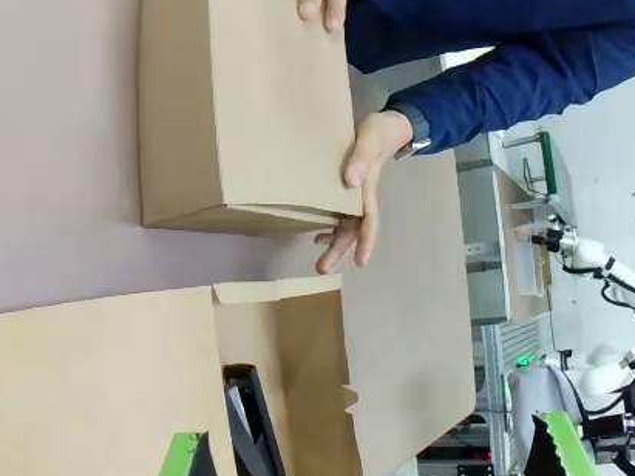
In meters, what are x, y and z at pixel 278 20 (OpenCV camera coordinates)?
(-0.035, -0.192, 0.470)

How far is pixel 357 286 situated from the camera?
73.4 cm

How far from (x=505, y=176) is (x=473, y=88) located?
1498 mm

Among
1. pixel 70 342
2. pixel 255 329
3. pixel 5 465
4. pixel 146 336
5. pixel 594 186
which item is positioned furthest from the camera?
pixel 594 186

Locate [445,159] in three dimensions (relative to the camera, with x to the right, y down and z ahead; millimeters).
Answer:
(261, -163, 1125)

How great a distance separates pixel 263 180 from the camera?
41.9 centimetres

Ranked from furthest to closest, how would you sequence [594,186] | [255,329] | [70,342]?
1. [594,186]
2. [255,329]
3. [70,342]

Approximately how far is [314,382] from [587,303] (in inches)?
113.85

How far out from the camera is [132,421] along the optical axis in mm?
300

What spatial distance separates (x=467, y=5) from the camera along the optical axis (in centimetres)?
66.6

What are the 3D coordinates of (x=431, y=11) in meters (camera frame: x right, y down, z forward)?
(0.148, -0.304, 0.697)

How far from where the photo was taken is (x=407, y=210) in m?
0.915

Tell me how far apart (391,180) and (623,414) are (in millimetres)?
498

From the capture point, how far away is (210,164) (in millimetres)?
390

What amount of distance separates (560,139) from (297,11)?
3294 millimetres

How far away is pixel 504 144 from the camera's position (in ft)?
6.510

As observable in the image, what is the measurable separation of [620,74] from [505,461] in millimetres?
1715

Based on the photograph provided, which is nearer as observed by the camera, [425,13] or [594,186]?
[425,13]

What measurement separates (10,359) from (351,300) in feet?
1.646

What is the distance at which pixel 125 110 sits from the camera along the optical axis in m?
0.432

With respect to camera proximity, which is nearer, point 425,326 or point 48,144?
point 48,144

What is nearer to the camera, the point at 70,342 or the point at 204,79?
the point at 70,342

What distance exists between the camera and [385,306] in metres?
0.801
